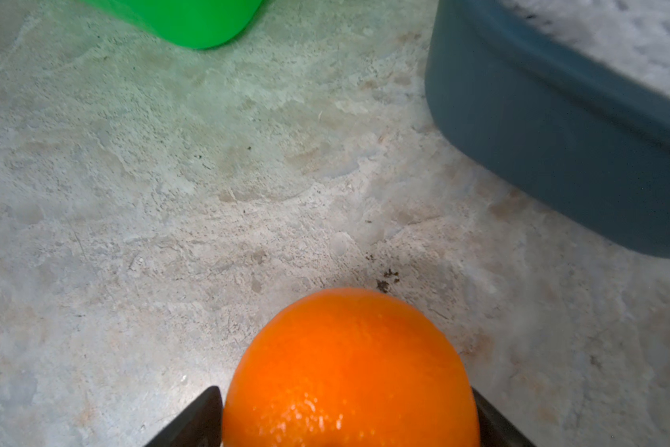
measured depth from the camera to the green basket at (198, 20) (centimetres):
14
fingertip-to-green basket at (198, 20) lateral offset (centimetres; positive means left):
+7
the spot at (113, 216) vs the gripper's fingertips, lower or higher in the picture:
higher
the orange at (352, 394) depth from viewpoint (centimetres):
6
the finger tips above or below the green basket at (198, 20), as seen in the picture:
below
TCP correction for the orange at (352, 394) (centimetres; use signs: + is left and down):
(+0, -3)
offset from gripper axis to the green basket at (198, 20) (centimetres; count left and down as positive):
(+7, -12)
